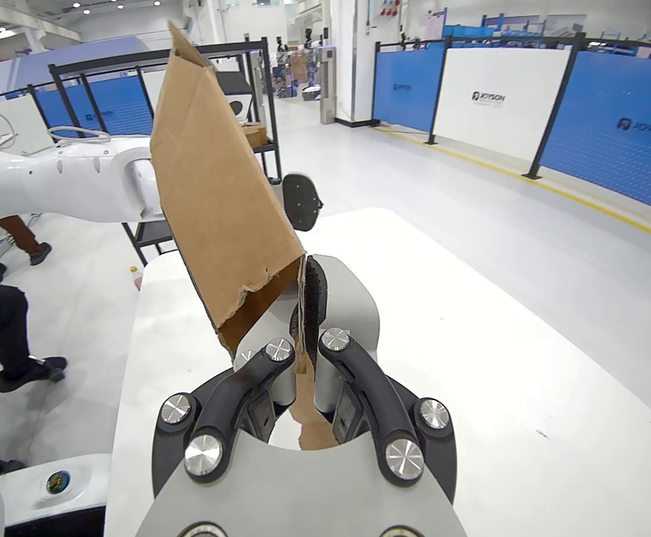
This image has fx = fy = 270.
(1) Estimate the camera's range to the carton at pixel (220, 208).
Solution: Somewhere near 0.104 m.
(2) Estimate the camera's range to the tabletop at pixel (477, 320).
Solution: Somewhere near 0.410 m.
(3) Estimate the camera's range to the spot at pixel (442, 344).
Solution: Somewhere near 0.377 m.
(4) Estimate the camera's range to the spot at pixel (18, 363).
Solution: Somewhere near 0.830 m.
(5) Estimate the camera's range to the spot at pixel (177, 86).
Solution: Somewhere near 0.101 m.
(6) Estimate the camera's range to the spot at pixel (80, 302).
Solution: Somewhere near 1.436 m.
(7) how far away is the spot at pixel (175, 97) from the camera in this shot
Solution: 0.102 m or so.
